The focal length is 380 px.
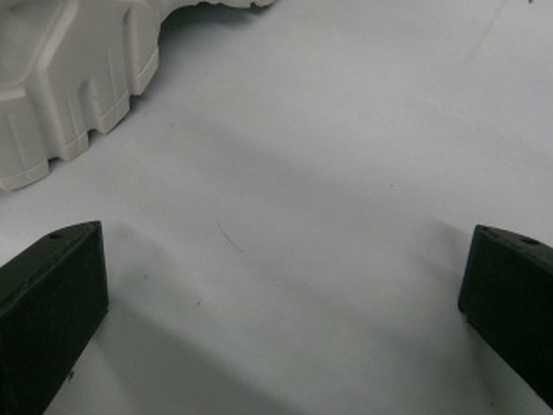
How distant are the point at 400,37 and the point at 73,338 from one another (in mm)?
189

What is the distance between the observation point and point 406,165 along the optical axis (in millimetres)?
154

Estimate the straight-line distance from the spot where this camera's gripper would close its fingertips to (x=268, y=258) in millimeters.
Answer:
24

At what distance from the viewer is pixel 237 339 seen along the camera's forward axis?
120 millimetres

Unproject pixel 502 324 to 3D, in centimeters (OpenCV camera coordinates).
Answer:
(4.9, 2.6, 8.7)

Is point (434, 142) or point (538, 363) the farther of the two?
point (434, 142)

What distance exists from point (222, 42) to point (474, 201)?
13.2 cm

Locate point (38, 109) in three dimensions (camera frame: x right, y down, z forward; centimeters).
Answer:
(-8.6, -3.6, 12.9)

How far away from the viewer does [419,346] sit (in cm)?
12.3

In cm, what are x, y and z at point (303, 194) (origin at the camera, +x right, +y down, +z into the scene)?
(1.0, -0.5, 14.6)

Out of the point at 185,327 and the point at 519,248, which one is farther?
the point at 185,327

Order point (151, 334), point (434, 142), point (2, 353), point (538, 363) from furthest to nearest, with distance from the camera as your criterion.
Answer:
point (434, 142) > point (151, 334) > point (538, 363) > point (2, 353)

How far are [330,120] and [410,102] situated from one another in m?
0.037

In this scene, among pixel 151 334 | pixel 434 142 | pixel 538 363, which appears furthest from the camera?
pixel 434 142

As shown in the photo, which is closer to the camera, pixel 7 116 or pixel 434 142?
pixel 7 116

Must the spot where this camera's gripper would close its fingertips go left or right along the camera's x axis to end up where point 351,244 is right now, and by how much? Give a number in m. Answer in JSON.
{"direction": "right", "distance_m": 0.027}

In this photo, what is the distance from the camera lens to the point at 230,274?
13.0 centimetres

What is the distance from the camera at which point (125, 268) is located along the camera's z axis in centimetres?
12.8

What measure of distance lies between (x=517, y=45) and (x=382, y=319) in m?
0.152

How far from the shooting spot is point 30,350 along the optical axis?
0.061 meters

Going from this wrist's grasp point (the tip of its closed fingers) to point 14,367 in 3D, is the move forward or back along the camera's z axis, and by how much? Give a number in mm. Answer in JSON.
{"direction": "back", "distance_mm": 56}

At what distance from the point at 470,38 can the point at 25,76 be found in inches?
7.71

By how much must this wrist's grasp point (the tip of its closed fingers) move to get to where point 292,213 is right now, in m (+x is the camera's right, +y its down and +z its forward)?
(0.007, -0.004, 0.029)

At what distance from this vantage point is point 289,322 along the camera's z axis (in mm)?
124

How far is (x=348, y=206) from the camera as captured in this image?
0.474ft

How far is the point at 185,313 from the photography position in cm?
12.3

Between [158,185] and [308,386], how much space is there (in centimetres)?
8.9
